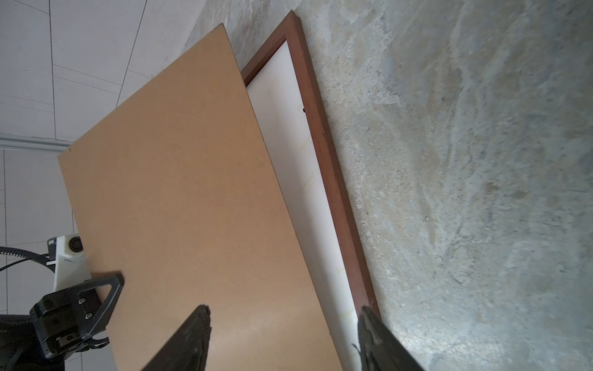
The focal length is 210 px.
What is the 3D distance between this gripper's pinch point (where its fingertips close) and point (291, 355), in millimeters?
142

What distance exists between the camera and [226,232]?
8.61 inches

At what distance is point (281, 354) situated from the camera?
0.20m

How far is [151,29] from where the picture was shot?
429 mm

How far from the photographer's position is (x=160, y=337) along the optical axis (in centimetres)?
25.4

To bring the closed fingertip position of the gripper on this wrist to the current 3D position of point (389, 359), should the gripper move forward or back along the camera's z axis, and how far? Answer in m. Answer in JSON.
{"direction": "back", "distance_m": 0.029}

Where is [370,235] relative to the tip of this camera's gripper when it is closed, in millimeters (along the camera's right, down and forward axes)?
(79, -18, 99)

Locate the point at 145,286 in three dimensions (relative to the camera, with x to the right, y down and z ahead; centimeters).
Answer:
(-17.6, 10.2, 25.9)

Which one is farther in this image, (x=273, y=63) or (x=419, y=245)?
(x=273, y=63)

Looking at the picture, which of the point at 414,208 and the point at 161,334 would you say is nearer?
the point at 414,208

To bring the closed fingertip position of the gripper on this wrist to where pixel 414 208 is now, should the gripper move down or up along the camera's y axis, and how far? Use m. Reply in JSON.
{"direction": "up", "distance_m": 0.043}

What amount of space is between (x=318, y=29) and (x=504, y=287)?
26.4 cm

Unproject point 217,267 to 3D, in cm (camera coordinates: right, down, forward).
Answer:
(-7.4, 6.9, 22.4)

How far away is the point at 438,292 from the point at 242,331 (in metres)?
0.18

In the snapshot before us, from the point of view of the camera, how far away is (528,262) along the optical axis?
12.8cm

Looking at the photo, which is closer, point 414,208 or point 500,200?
point 500,200

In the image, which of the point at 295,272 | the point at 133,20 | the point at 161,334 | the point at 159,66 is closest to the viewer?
the point at 295,272

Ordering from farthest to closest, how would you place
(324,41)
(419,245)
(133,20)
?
(133,20) > (324,41) > (419,245)

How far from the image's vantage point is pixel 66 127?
64.3cm

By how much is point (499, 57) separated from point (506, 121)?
1.54 inches

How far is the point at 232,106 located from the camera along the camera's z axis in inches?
8.33

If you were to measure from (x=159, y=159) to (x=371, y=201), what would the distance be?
0.24m

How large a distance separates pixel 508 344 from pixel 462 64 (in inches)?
7.00

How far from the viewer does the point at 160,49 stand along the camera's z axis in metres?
0.47

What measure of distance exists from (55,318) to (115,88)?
1.729ft

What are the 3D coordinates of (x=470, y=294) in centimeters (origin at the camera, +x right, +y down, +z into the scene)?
(13.1, 6.3, 14.6)

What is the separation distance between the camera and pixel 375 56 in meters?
0.18
